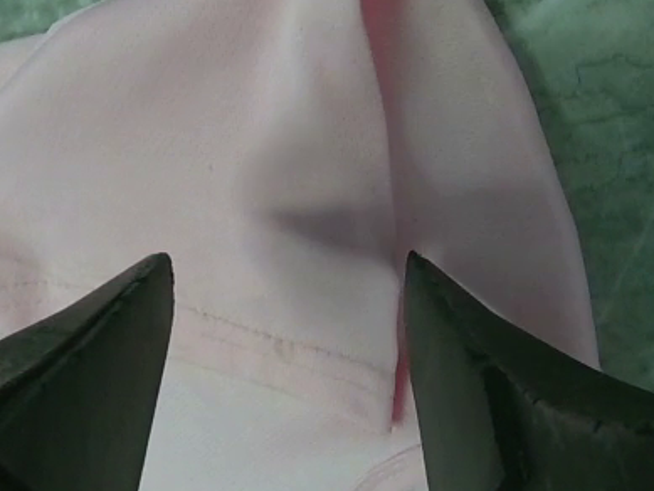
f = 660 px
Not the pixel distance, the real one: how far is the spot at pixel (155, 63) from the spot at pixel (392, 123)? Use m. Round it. 0.06 m
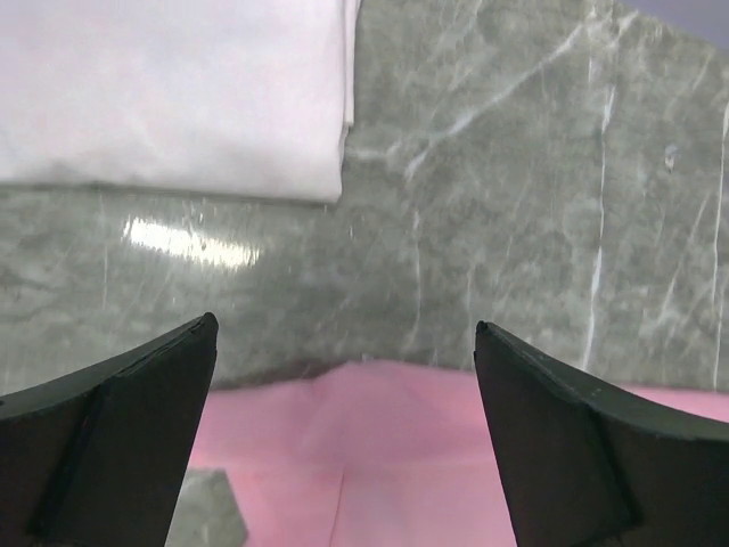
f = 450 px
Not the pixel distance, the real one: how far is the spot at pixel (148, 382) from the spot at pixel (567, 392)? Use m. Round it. 0.09 m
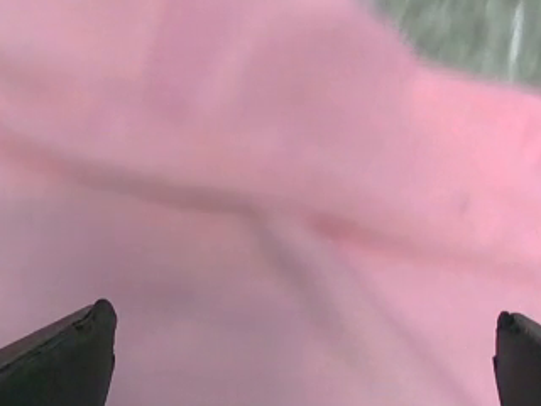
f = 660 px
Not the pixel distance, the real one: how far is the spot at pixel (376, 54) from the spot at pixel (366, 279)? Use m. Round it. 0.10 m
